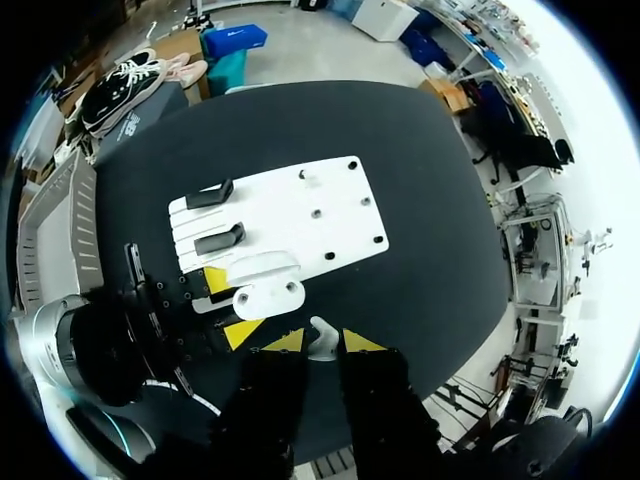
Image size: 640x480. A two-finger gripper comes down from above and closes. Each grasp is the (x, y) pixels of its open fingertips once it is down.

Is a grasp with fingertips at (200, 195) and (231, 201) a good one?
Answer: No

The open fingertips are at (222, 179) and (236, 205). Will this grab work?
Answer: Yes

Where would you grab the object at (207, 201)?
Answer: [[209, 185], [215, 213]]

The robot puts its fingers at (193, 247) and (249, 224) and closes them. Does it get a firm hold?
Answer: Yes

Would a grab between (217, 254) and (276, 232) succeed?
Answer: No

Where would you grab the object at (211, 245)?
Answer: [[191, 249], [255, 232]]

